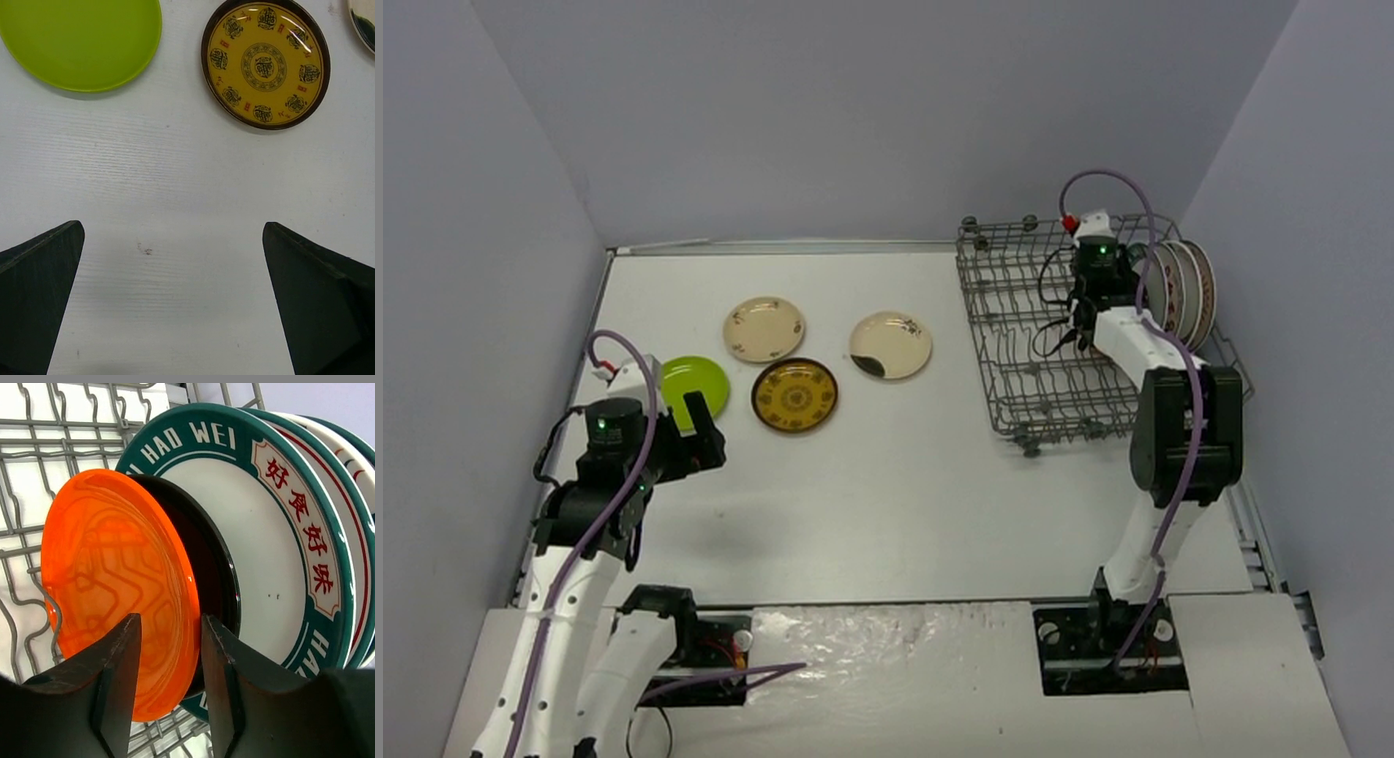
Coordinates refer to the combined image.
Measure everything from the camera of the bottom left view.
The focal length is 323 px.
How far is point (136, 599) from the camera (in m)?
0.196
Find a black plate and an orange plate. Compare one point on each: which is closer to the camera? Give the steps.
Black plate: pixel (217, 577), depth ≈ 16.5 cm
Orange plate: pixel (115, 577), depth ≈ 20.4 cm
Compare the depths: 16.5 < 20.4
Closer: black plate
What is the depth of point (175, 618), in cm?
17.3
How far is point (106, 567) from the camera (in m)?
0.207
